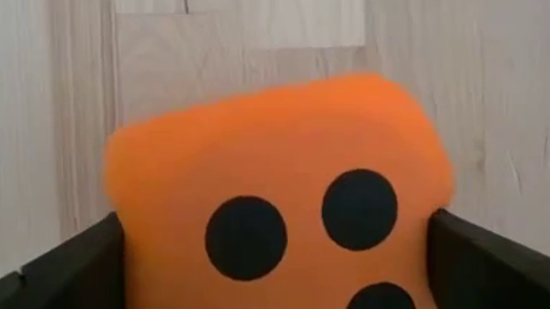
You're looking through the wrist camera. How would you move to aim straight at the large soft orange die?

Left by 0.2 cm; up by 1.4 cm.

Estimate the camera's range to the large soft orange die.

10.2 cm.

